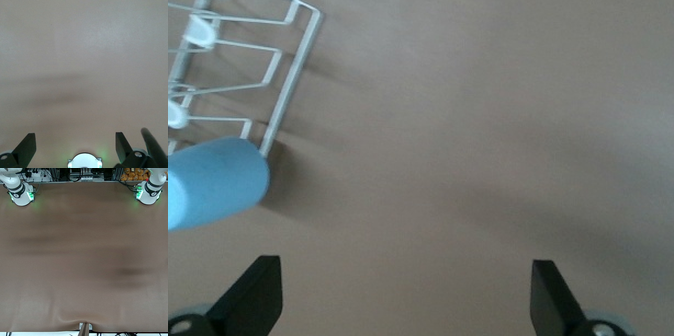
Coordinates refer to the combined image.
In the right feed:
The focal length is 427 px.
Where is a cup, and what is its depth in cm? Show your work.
Pixel: (199, 184)
Edge pixels: (184, 149), (211, 222)
Size in pixels = sqrt((211 - 184)**2 + (222 - 149)**2) = 78 px
Actual size ~ 6.7 cm
Depth = focal length * actual size / size in pixels = 427 * 6.7 / 78 = 36.7 cm
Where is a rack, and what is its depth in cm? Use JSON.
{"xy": [242, 63], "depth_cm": 47.5}
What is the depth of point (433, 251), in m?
0.475
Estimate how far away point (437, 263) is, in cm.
47.6
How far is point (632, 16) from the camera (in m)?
0.430
